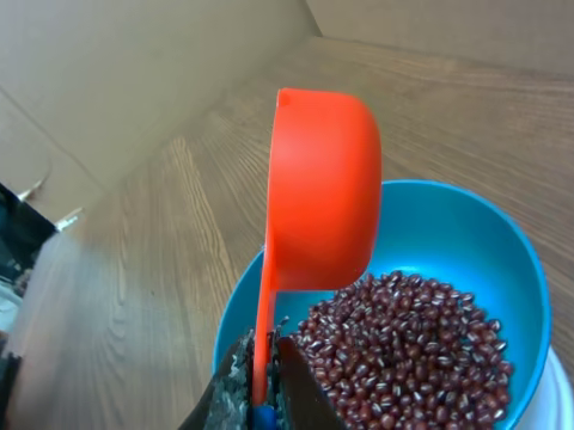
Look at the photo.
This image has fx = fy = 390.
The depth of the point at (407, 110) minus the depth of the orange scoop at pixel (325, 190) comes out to 15.0 inches.
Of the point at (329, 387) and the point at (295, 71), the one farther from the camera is the point at (295, 71).
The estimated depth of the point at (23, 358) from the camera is 22.2 inches.
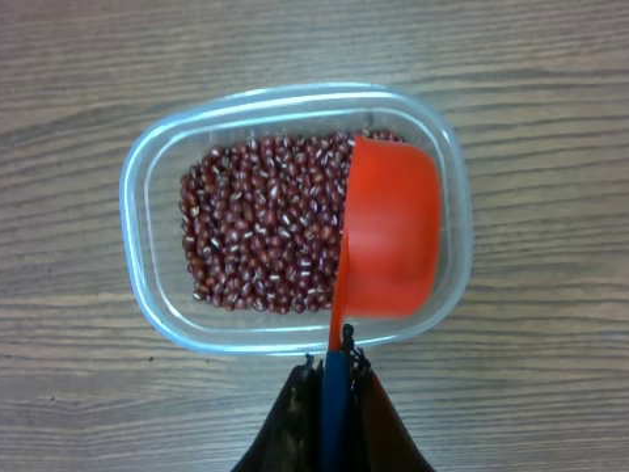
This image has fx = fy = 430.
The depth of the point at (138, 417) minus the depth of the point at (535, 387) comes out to 1.5 inches.
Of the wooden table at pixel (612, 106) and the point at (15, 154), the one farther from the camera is the point at (15, 154).
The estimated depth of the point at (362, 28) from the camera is 9.8 inches.
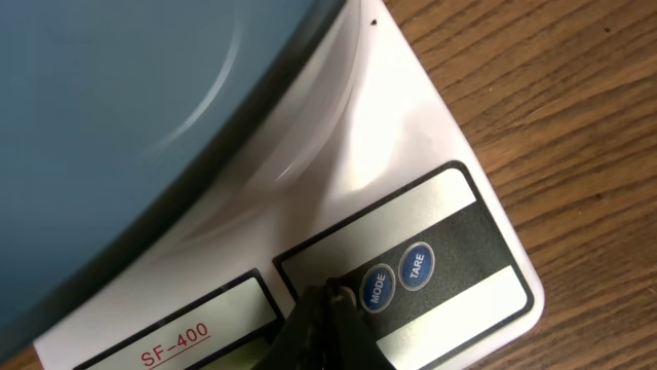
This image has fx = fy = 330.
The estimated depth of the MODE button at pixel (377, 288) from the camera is 4.2 inches.
